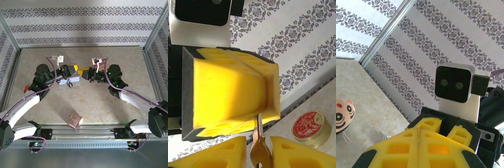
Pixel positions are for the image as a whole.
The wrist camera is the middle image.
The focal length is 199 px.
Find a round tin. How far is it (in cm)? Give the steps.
Location: (310, 128)
Endpoints: (301, 115), (321, 145)
Size in the image = √((321 − 301)² + (145 − 115)²) = 36 px
Actual size ≈ 9.9 cm
Depth = focal length × actual size / size in the image = 199 × 9.9 / 36 = 54.7 cm
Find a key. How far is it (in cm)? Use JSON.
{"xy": [260, 152], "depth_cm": 8.9}
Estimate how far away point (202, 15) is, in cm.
15.0
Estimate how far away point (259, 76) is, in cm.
8.9
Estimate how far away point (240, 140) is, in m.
0.08
